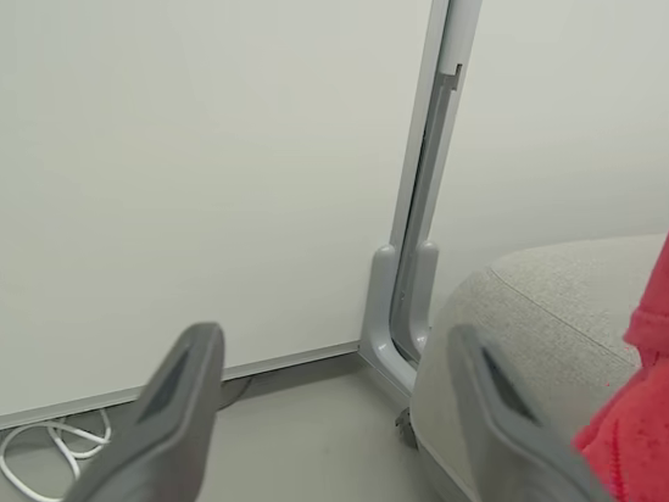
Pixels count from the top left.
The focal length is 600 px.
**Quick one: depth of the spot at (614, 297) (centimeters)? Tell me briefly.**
That's 52.5 cm.

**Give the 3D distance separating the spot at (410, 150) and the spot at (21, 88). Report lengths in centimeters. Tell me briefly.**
About 46.6 cm apart.

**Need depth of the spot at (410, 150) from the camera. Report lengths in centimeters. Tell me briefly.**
Depth: 82.0 cm.

